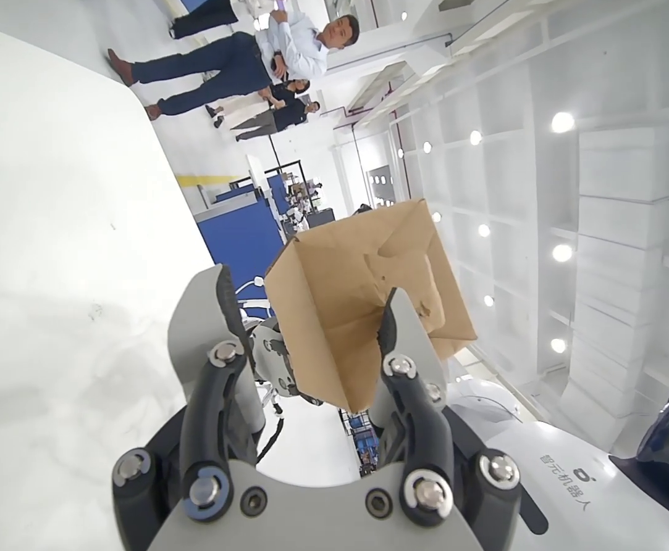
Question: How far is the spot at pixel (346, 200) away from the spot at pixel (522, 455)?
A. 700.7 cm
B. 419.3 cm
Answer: A

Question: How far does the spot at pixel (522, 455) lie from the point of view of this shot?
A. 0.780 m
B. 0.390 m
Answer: B

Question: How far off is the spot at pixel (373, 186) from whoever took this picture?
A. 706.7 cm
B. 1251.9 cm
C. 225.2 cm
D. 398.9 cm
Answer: A

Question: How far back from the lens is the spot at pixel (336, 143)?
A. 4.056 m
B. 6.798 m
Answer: B

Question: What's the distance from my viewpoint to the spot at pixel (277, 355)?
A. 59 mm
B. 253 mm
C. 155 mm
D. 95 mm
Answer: B

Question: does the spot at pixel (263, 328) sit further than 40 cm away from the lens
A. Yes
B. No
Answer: B

